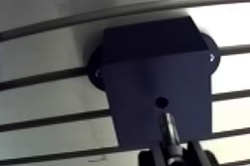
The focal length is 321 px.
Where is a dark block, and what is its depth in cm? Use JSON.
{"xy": [154, 71], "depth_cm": 21.1}
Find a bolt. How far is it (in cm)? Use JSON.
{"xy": [168, 129], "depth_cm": 18.9}
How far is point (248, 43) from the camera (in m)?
0.27
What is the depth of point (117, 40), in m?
0.24
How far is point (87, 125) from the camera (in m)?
0.33
